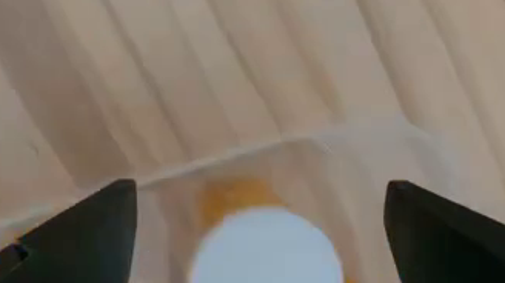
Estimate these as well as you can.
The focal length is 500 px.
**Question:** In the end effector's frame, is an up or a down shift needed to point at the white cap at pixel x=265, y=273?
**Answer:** down

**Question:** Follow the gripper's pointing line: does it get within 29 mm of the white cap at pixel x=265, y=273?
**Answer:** no

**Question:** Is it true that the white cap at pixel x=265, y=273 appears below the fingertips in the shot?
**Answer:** yes

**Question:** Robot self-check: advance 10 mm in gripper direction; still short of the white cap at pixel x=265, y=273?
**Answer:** yes

